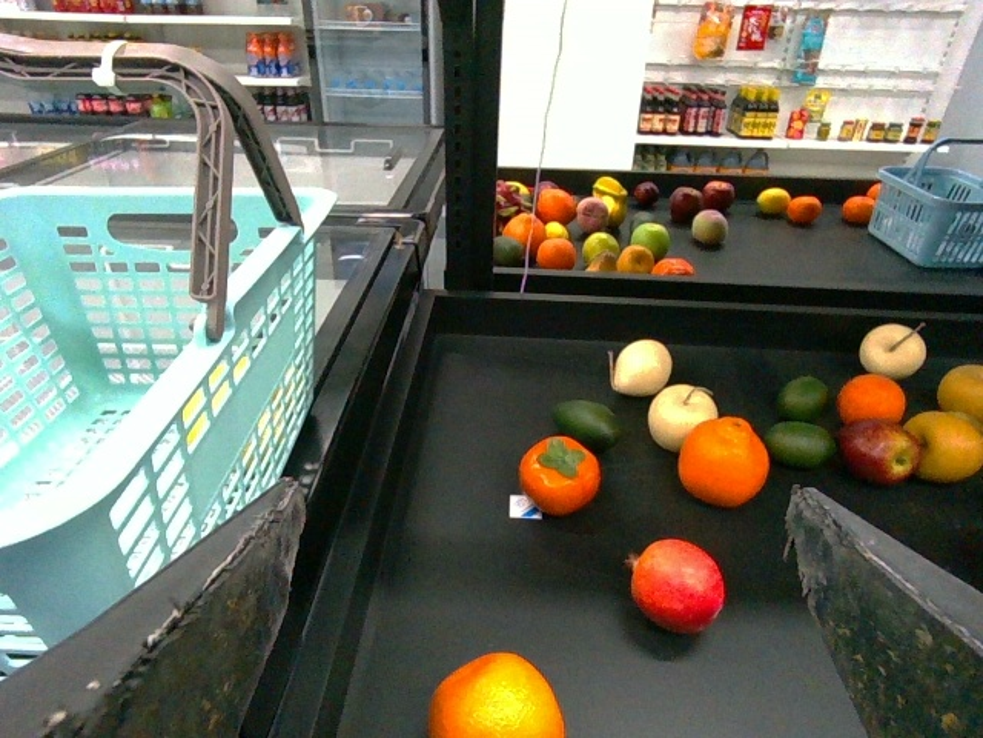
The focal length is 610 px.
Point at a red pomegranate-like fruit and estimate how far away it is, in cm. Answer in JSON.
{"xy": [676, 583], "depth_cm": 52.6}
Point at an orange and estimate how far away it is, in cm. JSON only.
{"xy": [495, 701], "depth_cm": 42.2}
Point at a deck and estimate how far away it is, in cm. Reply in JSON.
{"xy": [461, 521], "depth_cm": 66.8}
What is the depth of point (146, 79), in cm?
27.6
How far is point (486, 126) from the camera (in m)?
0.898
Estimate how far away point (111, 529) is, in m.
0.228
